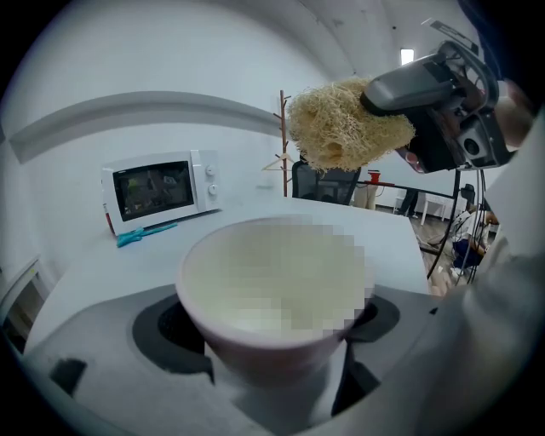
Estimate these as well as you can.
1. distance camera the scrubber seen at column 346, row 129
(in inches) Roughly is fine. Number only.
3
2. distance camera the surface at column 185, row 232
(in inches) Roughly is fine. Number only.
13
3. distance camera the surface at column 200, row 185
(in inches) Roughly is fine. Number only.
17
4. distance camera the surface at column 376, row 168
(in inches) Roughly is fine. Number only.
31
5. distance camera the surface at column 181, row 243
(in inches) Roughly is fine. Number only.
11
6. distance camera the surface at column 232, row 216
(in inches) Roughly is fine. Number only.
18
